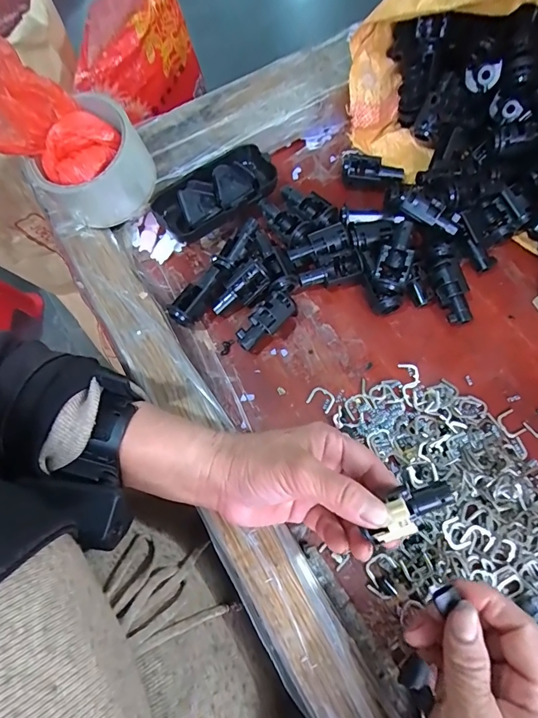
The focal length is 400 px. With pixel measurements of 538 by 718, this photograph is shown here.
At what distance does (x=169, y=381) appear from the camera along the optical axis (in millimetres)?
302

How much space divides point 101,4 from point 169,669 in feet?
2.481

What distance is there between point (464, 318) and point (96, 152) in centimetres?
31.1

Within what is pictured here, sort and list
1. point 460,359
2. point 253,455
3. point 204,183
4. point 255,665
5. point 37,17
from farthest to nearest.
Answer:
point 37,17 → point 204,183 → point 460,359 → point 255,665 → point 253,455

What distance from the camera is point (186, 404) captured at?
0.968 feet

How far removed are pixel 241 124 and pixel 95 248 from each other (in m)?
0.170

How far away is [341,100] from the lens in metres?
0.380

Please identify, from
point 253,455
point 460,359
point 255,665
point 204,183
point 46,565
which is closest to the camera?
point 46,565

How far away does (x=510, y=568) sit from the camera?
0.268 meters

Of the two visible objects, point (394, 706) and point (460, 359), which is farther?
point (460, 359)

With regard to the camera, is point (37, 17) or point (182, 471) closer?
point (182, 471)

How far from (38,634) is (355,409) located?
22.9 cm

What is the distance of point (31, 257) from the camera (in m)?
0.823

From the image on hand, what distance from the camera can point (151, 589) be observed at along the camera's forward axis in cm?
23.5

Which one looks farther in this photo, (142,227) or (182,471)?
(142,227)

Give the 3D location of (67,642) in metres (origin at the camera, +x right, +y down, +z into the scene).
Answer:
(-0.073, 0.103, 0.147)

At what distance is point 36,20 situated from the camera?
1.691 ft

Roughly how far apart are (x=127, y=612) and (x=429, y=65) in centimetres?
47.3

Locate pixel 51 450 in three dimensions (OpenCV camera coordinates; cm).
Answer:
(-12.4, 5.2, 23.1)

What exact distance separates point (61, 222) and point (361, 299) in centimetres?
26.8

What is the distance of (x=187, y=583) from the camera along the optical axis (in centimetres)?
25.7

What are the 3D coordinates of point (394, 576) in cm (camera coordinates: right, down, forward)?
(8.4, 14.5, 26.9)

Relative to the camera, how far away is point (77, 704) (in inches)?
5.40
